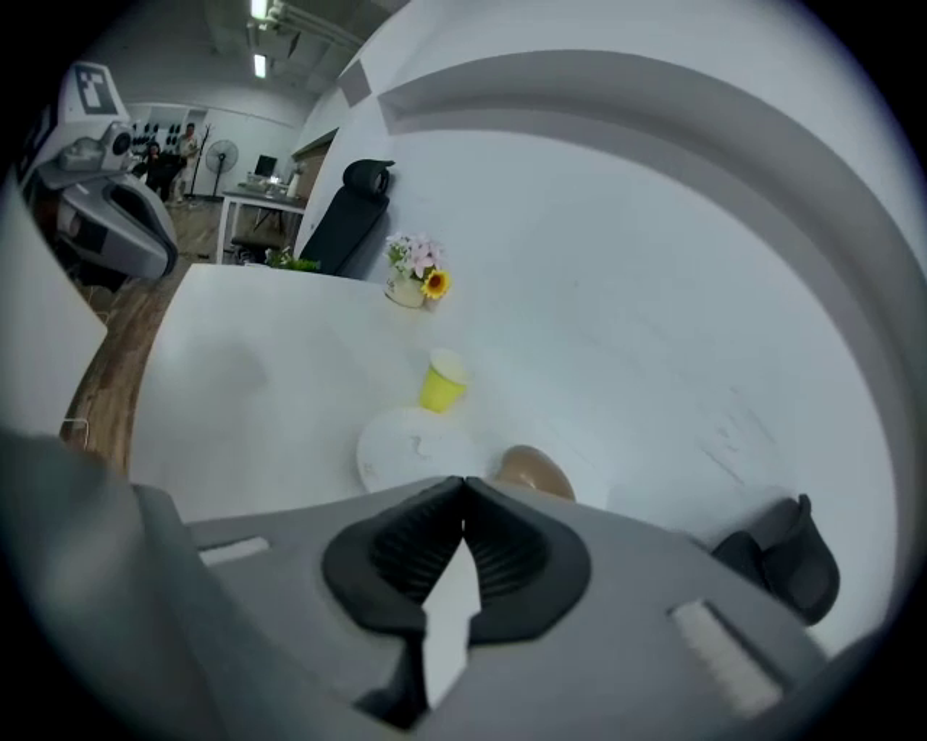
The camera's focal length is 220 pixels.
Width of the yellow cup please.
5.4 cm
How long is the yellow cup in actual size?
8.9 cm
